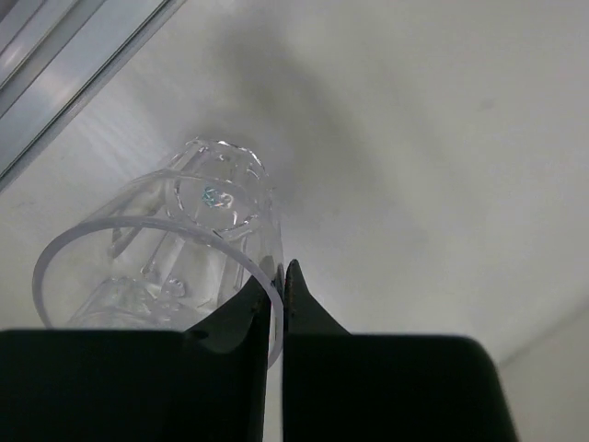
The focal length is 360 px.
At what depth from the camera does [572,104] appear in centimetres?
21.6

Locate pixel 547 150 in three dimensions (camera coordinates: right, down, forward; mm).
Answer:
(162, -47, 230)

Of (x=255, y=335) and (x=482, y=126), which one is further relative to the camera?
(x=482, y=126)

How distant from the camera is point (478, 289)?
11.12 inches

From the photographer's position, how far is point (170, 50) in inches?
7.38

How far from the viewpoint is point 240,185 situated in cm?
22.3

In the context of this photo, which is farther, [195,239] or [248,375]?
[195,239]

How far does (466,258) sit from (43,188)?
0.944ft

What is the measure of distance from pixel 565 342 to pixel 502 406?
1.243 feet

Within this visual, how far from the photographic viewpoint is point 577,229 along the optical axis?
0.262 m

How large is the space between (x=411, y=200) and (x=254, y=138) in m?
0.111

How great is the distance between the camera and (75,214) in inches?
8.92

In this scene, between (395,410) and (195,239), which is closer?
(395,410)

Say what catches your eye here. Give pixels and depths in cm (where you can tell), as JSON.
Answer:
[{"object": "clear plastic cup", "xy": [184, 239]}, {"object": "metal rail", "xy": [64, 74], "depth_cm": 19.2}]

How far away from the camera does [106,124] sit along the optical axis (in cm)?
20.3

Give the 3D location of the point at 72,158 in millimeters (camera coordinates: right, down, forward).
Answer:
(-130, -38, 210)

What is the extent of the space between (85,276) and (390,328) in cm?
22.9

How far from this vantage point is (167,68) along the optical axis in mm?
192
